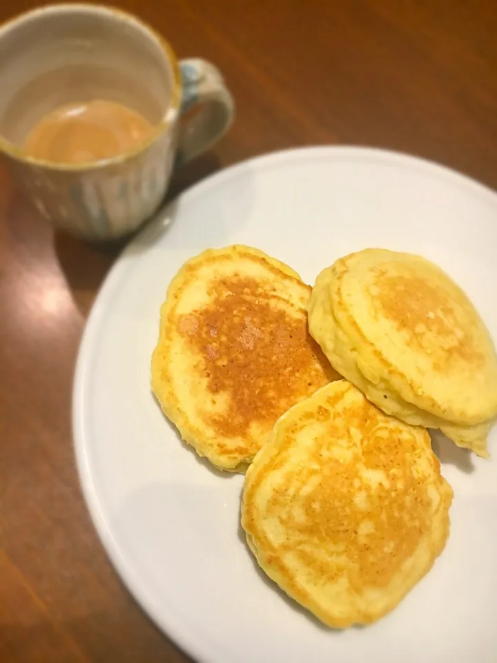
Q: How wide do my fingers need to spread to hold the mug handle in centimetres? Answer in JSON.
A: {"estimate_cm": 2.4}
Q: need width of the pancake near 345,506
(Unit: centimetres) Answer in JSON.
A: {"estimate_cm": 9.3}
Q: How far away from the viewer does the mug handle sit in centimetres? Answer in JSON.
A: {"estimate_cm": 42.8}
